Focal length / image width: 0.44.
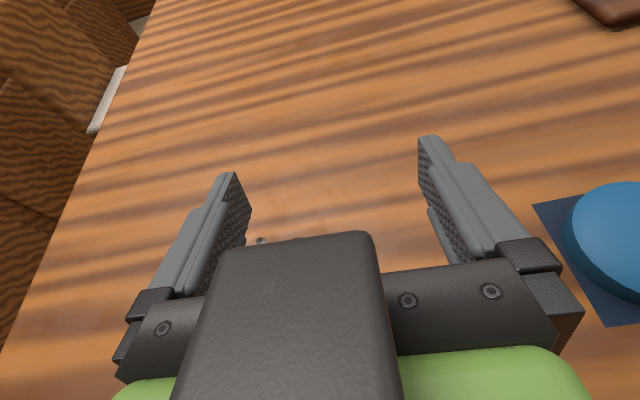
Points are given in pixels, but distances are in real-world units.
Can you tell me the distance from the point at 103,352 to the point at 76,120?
109.1cm

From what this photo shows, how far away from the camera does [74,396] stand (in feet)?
0.920

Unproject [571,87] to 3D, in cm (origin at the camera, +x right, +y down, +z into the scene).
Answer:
(28.6, -12.8, 33.1)

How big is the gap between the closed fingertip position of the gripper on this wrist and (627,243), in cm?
23.3

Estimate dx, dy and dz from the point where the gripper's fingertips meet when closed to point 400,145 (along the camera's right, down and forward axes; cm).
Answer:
(9.1, -5.2, 18.7)

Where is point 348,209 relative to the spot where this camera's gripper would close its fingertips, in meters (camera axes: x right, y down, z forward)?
(0.027, 0.023, 0.159)

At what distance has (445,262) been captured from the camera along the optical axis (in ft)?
0.867

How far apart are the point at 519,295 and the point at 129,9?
3869 millimetres

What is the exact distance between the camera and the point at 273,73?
48.5cm

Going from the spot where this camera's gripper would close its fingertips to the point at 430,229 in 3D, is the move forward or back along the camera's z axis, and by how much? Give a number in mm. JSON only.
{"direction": "forward", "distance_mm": 126}

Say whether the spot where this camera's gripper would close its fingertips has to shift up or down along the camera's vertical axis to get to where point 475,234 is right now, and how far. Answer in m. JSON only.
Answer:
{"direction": "down", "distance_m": 0.023}

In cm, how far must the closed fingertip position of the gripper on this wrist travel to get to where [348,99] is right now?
28.4

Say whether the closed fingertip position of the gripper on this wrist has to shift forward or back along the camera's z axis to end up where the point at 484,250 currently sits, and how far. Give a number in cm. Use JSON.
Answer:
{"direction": "back", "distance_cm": 7.3}

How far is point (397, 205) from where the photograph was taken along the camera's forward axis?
0.305 m

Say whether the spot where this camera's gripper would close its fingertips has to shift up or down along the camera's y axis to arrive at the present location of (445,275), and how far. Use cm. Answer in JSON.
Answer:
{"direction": "down", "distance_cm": 3.1}

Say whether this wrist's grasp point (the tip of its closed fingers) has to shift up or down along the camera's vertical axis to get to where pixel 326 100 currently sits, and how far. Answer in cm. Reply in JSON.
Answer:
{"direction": "up", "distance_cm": 13.0}

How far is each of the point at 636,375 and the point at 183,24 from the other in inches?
34.91

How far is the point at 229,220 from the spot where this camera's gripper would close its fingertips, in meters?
0.056

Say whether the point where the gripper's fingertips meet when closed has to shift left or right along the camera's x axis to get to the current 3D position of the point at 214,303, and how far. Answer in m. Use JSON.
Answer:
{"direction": "left", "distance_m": 0.022}

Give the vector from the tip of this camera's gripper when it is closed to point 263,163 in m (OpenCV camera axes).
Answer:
(-0.078, -0.035, 0.225)
